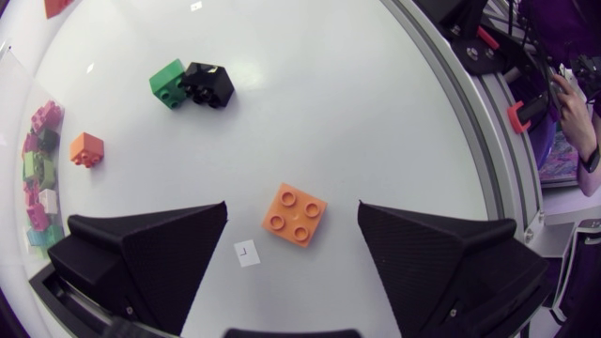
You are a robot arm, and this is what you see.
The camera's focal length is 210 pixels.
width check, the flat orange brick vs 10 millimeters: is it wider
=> Yes
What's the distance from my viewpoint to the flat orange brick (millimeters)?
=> About 127 millimeters
